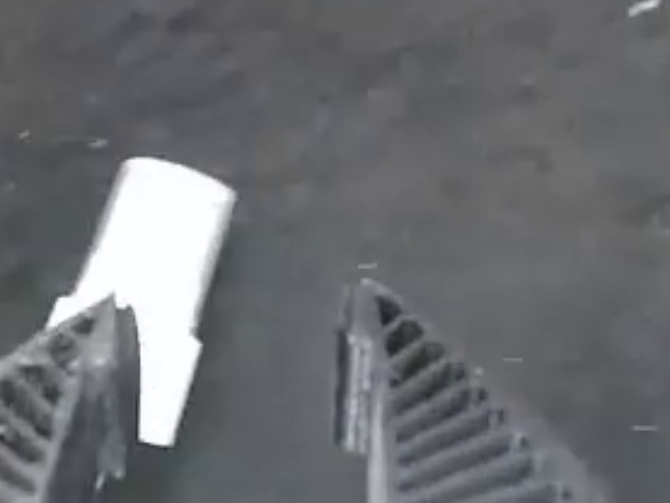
Query: Quick check: how far is the spot at (521, 257) from the spot at (97, 366) in metres? Number only.
Result: 0.088
Query: Depth to the spot at (545, 170), please. [metres] Number only.
Result: 0.189
Query: Report the depth value at the spot at (223, 492). [metres] Number only.
Result: 0.180
Query: Check whether the distance from the camera to the spot at (97, 366) exceeds 0.054m. (Y/N)
Result: Y
Query: Could you estimate how far the spot at (301, 465) is from the camera in metres? Number only.
Result: 0.181
Query: please estimate depth for the spot at (315, 397)
[metres] Number only.
Result: 0.183
Query: What's the depth of the spot at (569, 417) in this frame in metres? Number only.
Result: 0.184
